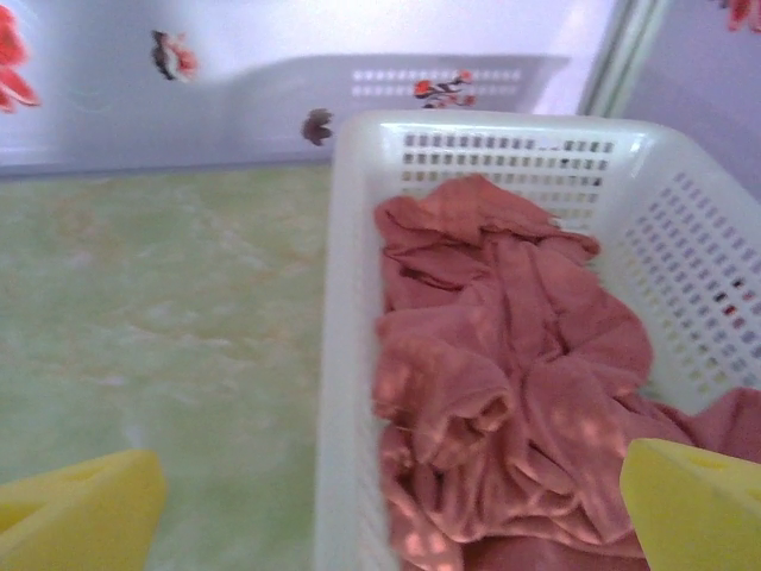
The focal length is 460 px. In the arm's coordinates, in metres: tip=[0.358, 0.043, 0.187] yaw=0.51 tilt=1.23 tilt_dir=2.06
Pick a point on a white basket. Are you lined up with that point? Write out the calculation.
White basket: at (356, 297)
Spot straight below the gripper: below the picture
Offset right in the picture ≈ -0.012 m
Offset up in the picture ≈ 0.116 m
Picture right, in the arm's axes = (cos(yaw), sin(yaw)) = (cos(0.51), sin(0.51)) = (0.873, 0.488)
Picture up, in the arm's axes = (-sin(yaw), cos(yaw)) = (-0.488, 0.873)
Move = offset right × picture right + offset up × picture up = -0.012 × (0.873, 0.488) + 0.116 × (-0.488, 0.873) = (-0.067, 0.095) m
Target = tip + move = (0.358, 0.043) + (-0.067, 0.095) = (0.291, 0.138) m
Distance to move = √((-0.067)² + 0.095²) = 0.116 m
Lined up (within 0.02 m)? 0.116 ≥ 0.02, so no
